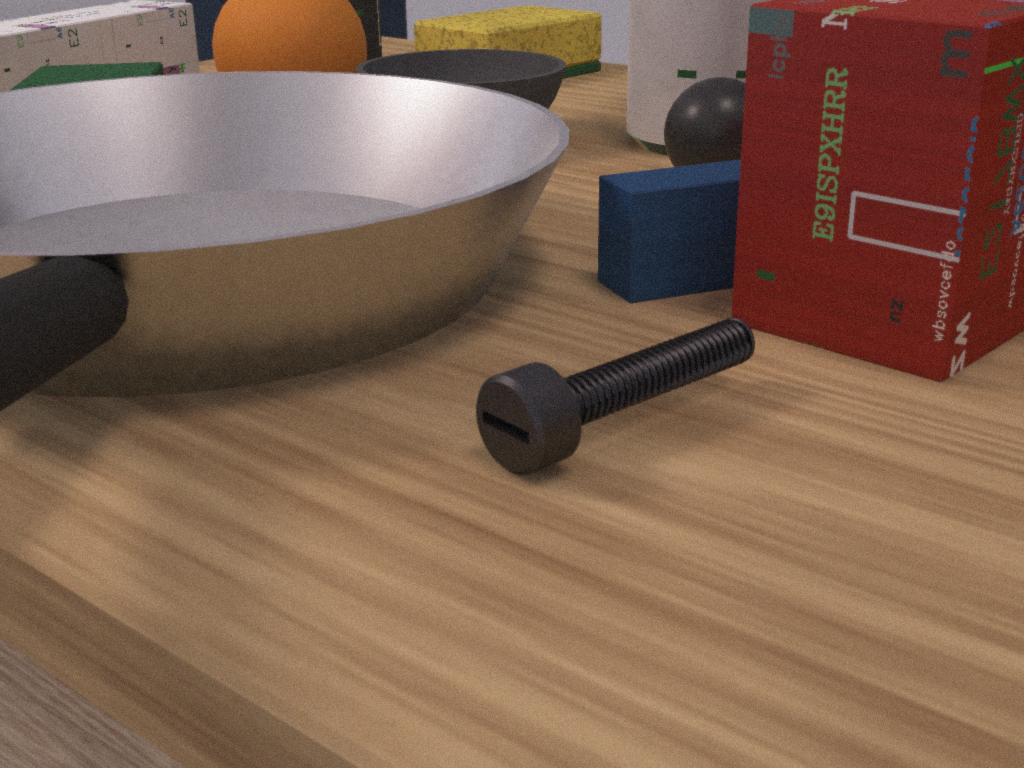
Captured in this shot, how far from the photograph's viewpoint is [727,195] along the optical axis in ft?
1.226

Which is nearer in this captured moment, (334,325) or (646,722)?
(646,722)

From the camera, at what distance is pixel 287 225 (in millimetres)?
443

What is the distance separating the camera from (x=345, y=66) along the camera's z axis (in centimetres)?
59.8

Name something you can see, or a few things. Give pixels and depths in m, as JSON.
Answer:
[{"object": "bolt", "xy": [556, 408], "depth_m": 0.266}]

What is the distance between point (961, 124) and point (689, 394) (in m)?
0.090

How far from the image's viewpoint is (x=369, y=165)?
47.9 centimetres

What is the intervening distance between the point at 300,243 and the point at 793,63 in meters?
0.134

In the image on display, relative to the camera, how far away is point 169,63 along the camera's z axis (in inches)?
27.43

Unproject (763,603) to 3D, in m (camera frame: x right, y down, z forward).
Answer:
(0.046, 0.040, 0.228)

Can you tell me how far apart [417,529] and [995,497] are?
0.121 metres

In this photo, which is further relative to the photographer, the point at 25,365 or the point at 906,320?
the point at 906,320

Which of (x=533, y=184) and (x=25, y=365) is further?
(x=533, y=184)

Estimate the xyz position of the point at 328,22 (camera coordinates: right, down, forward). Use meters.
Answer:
(-0.086, -0.169, 0.588)

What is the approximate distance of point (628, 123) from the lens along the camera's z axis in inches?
22.10

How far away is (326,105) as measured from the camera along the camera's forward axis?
0.489m

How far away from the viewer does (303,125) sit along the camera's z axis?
0.490m

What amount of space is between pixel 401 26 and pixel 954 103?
9.313 feet
